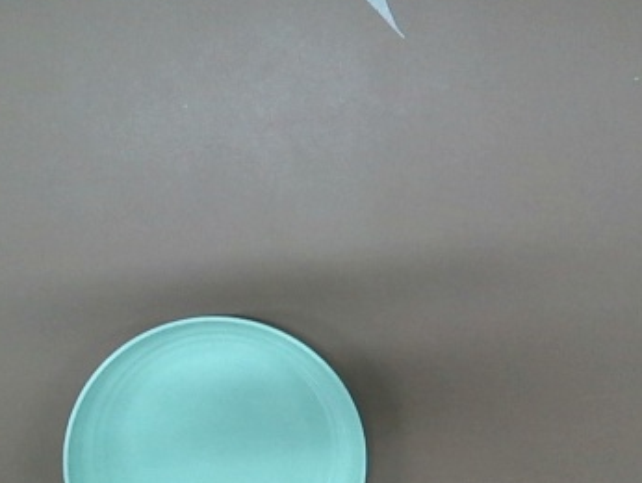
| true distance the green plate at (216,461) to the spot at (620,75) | 15.0 in |
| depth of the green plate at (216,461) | 19.4 in |
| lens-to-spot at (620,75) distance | 19.0 in |
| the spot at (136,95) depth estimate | 18.6 in |
